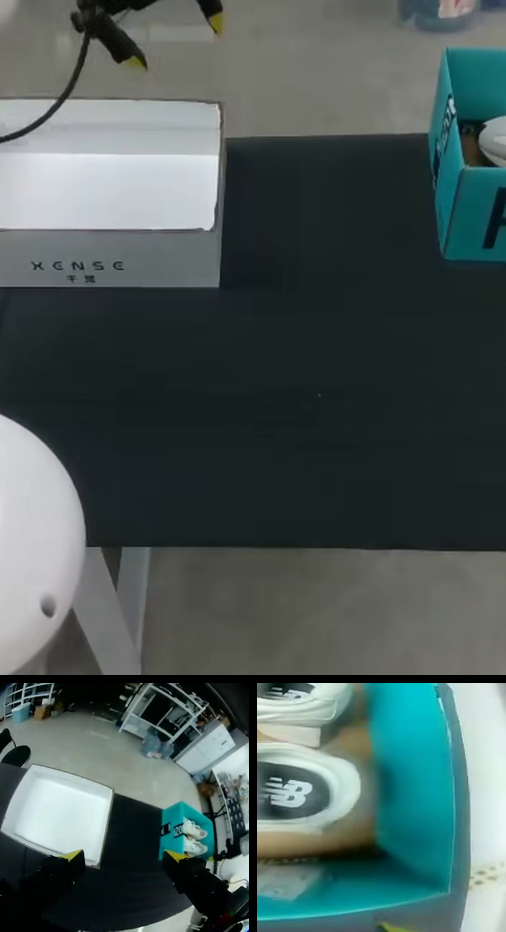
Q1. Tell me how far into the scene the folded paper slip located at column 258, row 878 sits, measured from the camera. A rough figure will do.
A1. It's 16 centimeters away.

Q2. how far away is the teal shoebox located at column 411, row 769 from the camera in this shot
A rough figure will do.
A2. Roughly 21 centimeters.

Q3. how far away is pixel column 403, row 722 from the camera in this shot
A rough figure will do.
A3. Approximately 22 centimeters.

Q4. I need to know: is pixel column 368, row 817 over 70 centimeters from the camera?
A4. no

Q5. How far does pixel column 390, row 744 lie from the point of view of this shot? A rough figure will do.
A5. 25 centimeters, roughly.

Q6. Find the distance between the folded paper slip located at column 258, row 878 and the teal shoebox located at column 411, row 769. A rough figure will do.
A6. The distance is about 17 centimeters.

